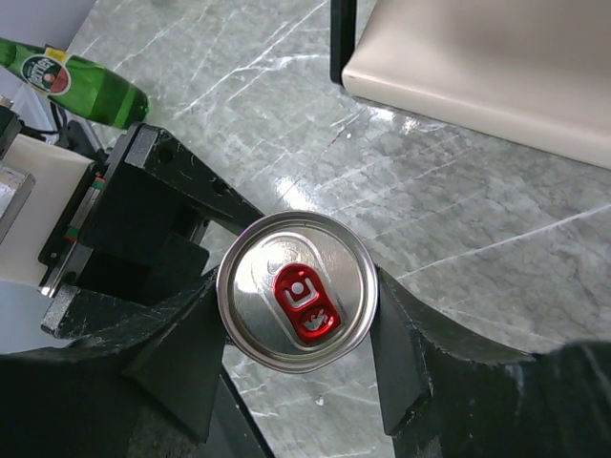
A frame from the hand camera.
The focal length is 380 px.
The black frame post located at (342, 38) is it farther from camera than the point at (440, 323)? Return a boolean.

true

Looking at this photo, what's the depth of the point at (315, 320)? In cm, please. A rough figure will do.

approximately 13 centimeters

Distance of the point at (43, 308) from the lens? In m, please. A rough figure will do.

approximately 0.54 meters

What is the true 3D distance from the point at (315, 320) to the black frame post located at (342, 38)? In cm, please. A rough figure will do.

approximately 28 centimeters

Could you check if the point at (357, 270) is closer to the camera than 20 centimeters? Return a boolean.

true

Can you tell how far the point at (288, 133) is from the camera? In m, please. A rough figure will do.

approximately 0.39 meters

